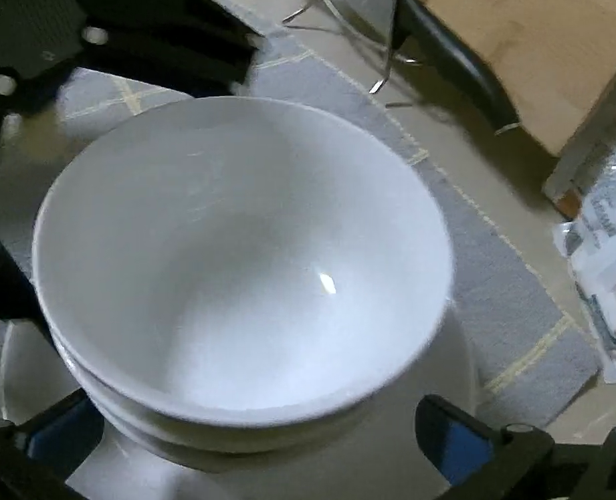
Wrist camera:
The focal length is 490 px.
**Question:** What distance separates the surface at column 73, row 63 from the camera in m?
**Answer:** 0.148 m

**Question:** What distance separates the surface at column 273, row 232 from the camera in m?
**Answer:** 0.154 m

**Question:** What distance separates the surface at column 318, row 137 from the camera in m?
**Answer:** 0.147 m

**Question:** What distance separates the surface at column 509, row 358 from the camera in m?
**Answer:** 0.239 m

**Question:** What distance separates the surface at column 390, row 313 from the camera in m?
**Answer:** 0.131 m

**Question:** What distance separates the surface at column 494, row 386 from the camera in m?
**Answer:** 0.228 m

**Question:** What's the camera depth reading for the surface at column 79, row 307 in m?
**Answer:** 0.107 m

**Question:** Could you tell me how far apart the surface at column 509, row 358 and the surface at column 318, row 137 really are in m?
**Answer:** 0.163 m

